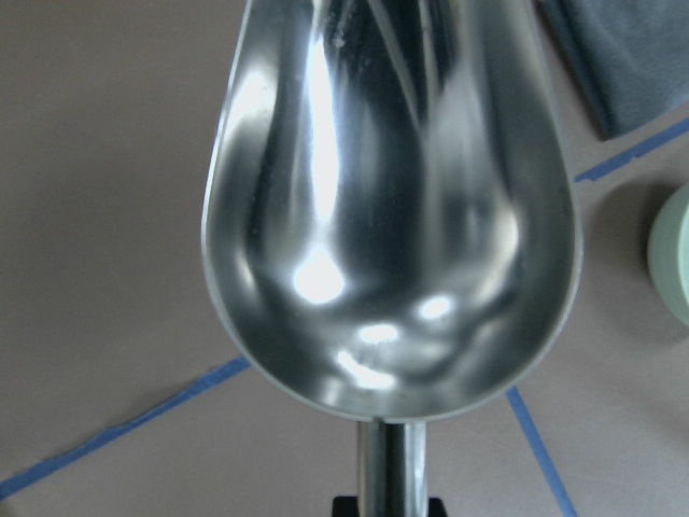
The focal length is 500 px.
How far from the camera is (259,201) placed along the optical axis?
0.474ft

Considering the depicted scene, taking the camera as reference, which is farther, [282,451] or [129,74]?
[282,451]

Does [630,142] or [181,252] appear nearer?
[181,252]

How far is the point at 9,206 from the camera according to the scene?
0.993 feet

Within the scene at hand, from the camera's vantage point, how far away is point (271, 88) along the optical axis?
0.144 m

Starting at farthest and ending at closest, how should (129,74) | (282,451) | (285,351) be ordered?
1. (282,451)
2. (129,74)
3. (285,351)

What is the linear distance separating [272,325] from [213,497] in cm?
25.0

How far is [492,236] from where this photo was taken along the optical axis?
0.146 meters

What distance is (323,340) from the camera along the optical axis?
13.8 centimetres

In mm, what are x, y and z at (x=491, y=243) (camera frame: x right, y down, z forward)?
(43, -4, 146)

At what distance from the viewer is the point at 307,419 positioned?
0.344 metres

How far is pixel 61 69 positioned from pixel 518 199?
0.963 ft

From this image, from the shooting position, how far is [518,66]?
0.486 feet

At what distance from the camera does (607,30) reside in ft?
1.198

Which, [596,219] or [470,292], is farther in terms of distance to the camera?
[596,219]

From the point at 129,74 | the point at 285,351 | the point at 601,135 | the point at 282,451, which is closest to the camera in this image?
the point at 285,351

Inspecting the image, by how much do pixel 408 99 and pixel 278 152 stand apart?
0.133 feet

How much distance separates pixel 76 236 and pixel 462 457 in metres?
0.306

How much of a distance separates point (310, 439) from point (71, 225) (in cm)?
21.0

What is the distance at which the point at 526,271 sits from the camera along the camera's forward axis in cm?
14.4

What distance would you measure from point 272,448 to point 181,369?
0.082 metres

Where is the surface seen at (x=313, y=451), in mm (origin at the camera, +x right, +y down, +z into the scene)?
(-22, 135, 345)

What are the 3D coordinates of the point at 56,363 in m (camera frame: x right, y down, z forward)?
(-0.181, 0.067, 0.310)
